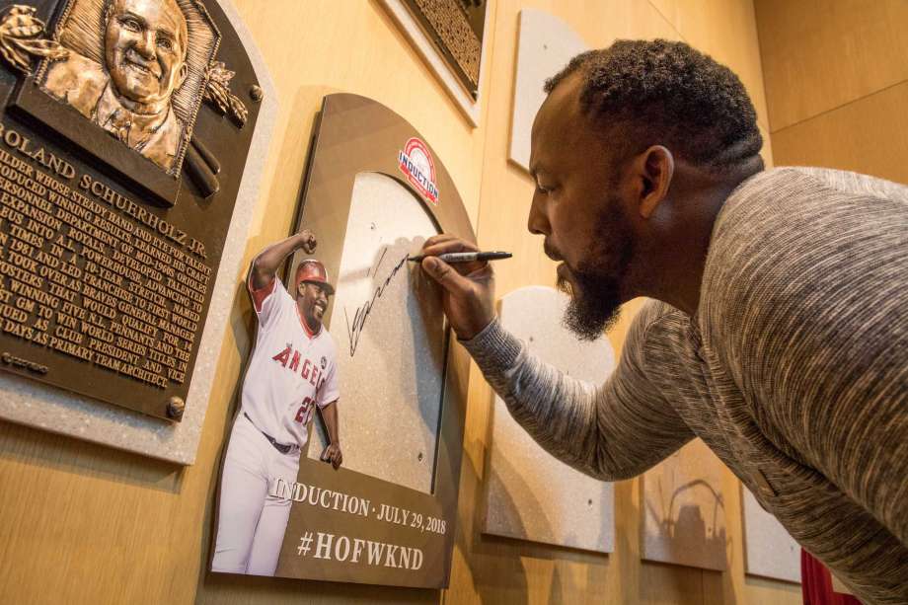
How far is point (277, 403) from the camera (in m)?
0.701
